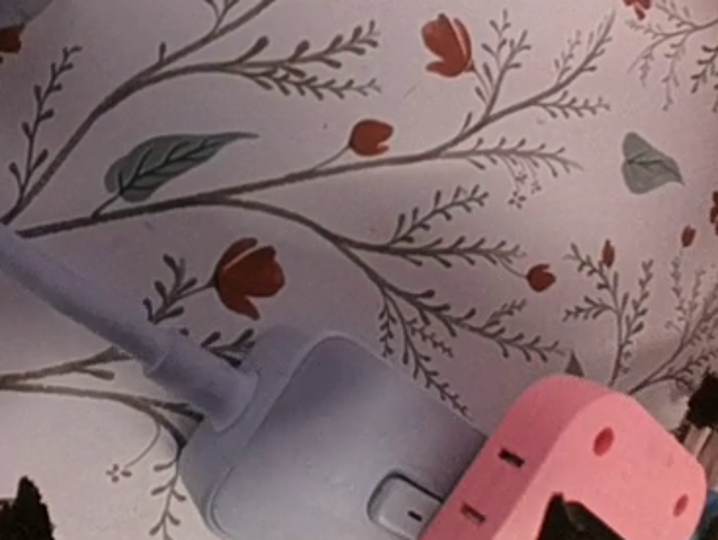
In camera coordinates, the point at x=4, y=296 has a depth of 11 centimetres.
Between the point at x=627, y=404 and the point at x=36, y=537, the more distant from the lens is the point at x=627, y=404.
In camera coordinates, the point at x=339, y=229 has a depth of 15 centimetres.
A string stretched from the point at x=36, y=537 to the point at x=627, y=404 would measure 11 centimetres.
